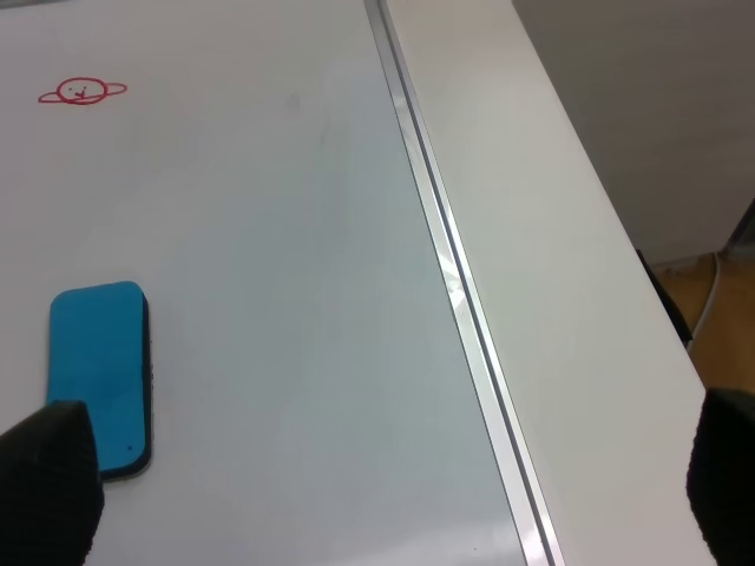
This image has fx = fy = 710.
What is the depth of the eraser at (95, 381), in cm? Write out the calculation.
Physical span ≈ 5.6 cm
Endpoints: (47, 381), (151, 381)
Apparent span = 151 - 47 = 104 px
Distance from the camera = focal length × physical span / apparent span = 710 × 5.6 / 104 = 38.2 cm
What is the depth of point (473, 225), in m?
0.48
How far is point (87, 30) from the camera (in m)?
0.64
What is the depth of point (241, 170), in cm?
51.9
